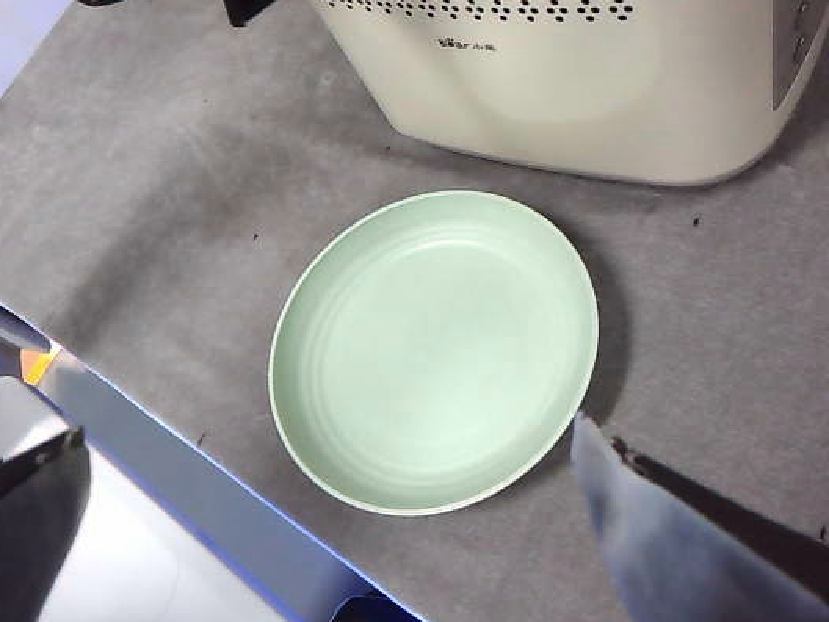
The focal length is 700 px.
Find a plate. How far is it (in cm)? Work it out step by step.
Position in the image: (434, 347)
Opposite edges: (310, 477), (558, 228)
Size in pixels = √((558 - 310)² + (477 - 228)²) = 351 px
Actual size ≈ 19.6 cm
Depth = focal length × actual size / size in pixels = 700 × 19.6 / 351 = 39.1 cm
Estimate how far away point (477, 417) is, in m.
0.39
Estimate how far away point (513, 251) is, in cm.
41.5
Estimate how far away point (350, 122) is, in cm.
54.1
